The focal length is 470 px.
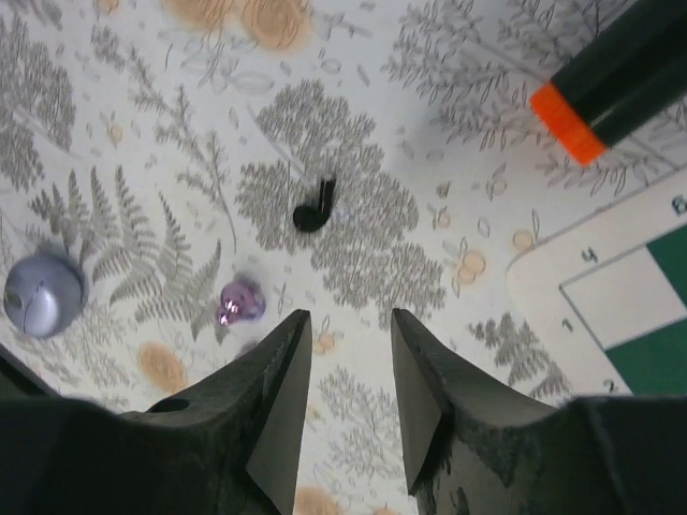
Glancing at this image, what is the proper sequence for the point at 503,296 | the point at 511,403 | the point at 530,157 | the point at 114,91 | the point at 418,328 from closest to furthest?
the point at 511,403 < the point at 418,328 < the point at 530,157 < the point at 503,296 < the point at 114,91

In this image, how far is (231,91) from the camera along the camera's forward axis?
224 mm

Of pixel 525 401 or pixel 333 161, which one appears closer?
pixel 525 401

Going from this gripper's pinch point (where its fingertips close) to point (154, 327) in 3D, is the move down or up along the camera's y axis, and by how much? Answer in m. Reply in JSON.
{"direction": "down", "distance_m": 0.027}

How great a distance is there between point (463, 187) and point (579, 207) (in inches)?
1.90

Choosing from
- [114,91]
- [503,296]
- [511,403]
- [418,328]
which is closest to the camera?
[511,403]

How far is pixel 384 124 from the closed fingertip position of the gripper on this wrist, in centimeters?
9.7

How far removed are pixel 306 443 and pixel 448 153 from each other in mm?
208

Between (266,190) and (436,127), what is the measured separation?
0.09 m

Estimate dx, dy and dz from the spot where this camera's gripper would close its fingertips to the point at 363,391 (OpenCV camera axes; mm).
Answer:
(9, 58, 119)

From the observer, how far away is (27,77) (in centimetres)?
26.4

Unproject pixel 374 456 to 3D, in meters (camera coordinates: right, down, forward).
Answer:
(0.019, 0.124, 0.286)

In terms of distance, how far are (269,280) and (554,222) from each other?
0.15 metres

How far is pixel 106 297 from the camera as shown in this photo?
0.31m

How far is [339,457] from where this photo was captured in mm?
297

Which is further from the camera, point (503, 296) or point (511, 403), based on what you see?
point (503, 296)

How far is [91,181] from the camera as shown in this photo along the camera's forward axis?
278 millimetres

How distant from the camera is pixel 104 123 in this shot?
258mm

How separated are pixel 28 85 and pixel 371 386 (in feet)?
0.85

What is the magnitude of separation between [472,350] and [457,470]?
0.18 m

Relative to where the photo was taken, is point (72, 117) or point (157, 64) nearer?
point (157, 64)

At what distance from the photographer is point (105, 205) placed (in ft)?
0.92

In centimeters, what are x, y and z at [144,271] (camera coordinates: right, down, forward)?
(-12.4, 0.9, 29.2)

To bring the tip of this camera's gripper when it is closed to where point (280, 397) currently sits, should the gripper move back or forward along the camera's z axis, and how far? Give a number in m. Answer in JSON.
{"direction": "back", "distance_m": 0.048}

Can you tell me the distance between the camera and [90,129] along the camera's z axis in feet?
0.86

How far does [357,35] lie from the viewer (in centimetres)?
19.4

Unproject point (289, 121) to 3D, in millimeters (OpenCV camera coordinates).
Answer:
(-25, -64, 220)
